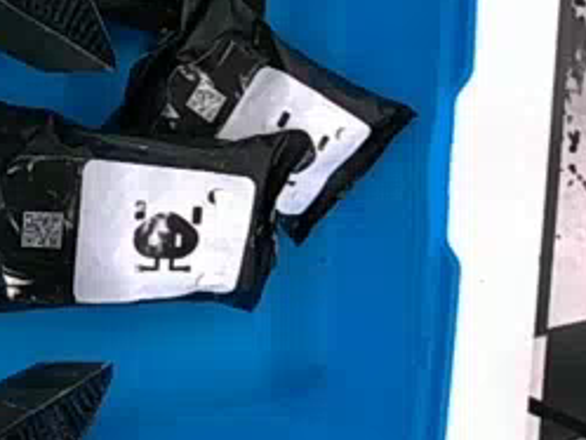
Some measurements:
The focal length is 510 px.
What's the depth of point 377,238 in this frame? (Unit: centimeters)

26.8 centimeters or so.

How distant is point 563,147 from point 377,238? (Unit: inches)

I get 64.4 inches.

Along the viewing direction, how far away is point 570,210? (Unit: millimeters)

Its depth is about 1701 millimeters.

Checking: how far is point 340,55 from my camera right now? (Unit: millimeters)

Maybe 283 millimeters.

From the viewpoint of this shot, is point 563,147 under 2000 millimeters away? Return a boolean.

true

